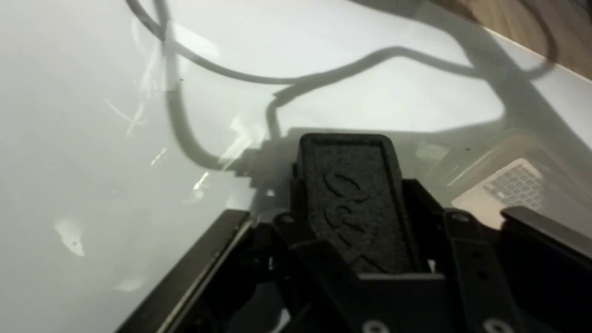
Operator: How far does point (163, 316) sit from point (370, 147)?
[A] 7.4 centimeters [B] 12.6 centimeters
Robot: B
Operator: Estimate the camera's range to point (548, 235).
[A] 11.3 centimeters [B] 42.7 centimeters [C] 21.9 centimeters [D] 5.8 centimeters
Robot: A
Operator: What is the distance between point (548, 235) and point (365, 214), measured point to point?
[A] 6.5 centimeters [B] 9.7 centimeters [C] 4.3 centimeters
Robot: A
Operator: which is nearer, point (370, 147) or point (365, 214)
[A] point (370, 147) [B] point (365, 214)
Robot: B
